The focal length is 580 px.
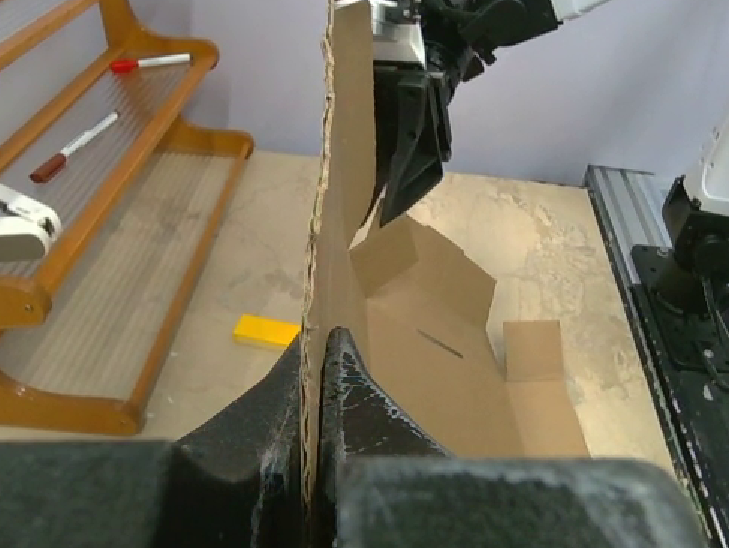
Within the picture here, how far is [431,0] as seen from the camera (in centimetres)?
47.1

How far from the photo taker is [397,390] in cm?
46.7

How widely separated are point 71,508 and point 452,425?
477 mm

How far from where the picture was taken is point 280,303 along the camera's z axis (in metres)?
0.65

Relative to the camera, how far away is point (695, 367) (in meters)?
0.60

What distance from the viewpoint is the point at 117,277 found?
2.161ft

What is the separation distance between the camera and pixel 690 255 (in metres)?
0.60

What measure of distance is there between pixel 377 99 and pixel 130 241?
1.293 feet

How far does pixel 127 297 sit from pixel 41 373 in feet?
0.39

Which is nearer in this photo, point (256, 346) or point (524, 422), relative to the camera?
point (524, 422)

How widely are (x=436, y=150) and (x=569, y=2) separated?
0.15 metres

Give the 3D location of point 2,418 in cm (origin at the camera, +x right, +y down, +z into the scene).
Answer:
(-31.5, 12.5, 50.3)

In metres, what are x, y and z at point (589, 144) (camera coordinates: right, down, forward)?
(0.341, -0.197, 0.877)

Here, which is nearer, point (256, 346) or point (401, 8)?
point (401, 8)

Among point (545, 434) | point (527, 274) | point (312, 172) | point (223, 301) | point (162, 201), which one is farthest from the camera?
point (312, 172)

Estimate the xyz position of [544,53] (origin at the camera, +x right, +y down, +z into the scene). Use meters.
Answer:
(0.249, -0.306, 0.794)

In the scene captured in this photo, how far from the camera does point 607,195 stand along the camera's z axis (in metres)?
0.84

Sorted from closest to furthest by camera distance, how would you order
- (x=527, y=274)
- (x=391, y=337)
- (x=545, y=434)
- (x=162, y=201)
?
(x=391, y=337)
(x=545, y=434)
(x=527, y=274)
(x=162, y=201)

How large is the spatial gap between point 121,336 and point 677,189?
0.60m

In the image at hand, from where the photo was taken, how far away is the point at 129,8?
0.73 metres

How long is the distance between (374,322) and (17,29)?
0.38m

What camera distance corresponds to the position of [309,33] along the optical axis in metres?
0.81

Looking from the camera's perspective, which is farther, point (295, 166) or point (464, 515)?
point (295, 166)
